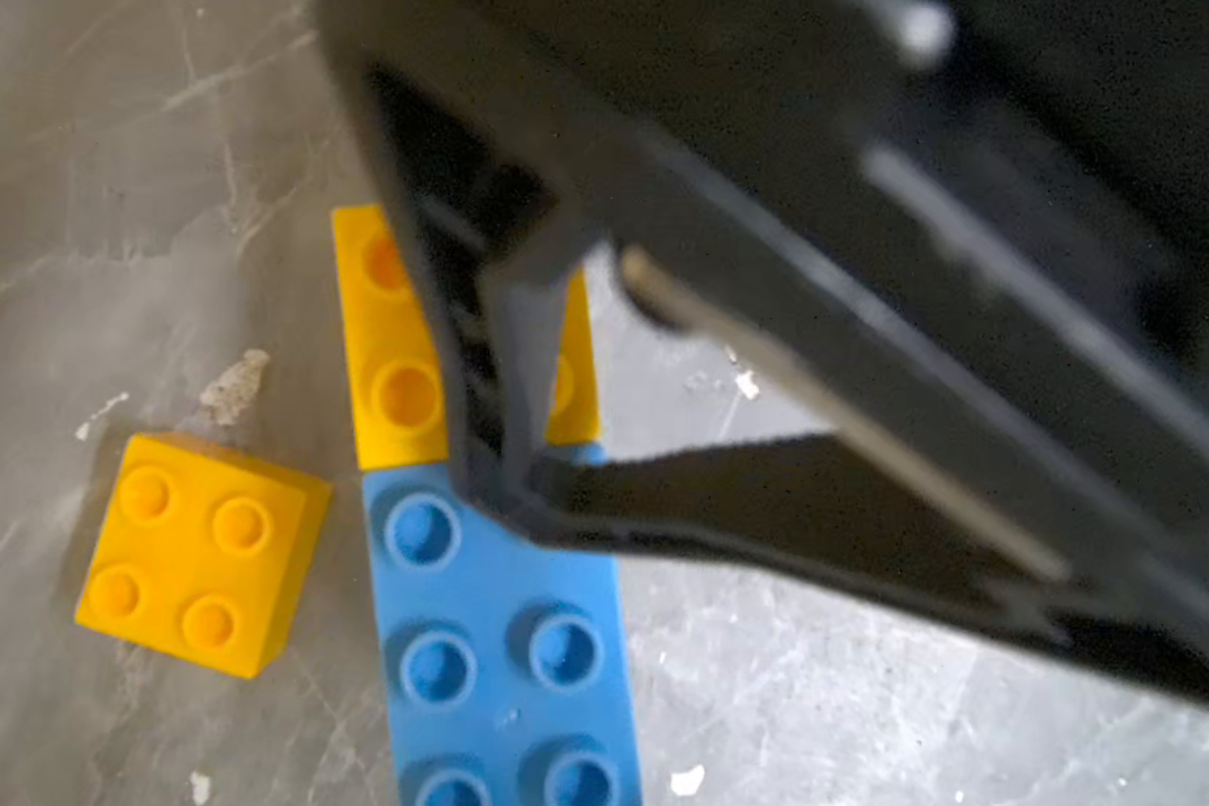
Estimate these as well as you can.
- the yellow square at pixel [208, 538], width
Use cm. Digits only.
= 3.4
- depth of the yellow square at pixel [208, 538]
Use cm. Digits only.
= 14.7
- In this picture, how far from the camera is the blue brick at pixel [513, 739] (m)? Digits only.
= 0.109
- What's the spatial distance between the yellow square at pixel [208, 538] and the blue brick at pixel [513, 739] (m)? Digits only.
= 0.069
